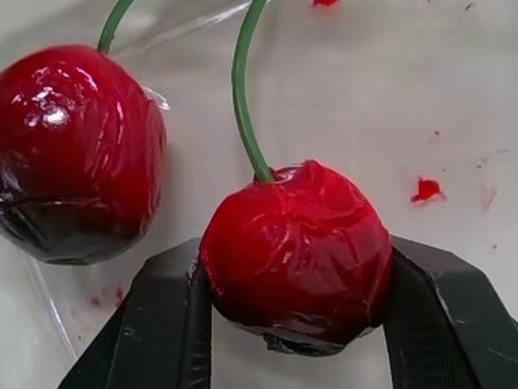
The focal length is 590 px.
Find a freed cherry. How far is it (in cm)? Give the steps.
Position in the image: (71, 131)
Opposite edges: (72, 45), (72, 263)
Span in the image = 263 - 45 = 218 px
Physical span ~ 3.3 cm
Distance = focal length * physical span / span in the image = 590 * 3.3 / 218 = 8.9 cm
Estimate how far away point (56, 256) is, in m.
0.092
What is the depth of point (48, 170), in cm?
8.4
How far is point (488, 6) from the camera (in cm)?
9.9
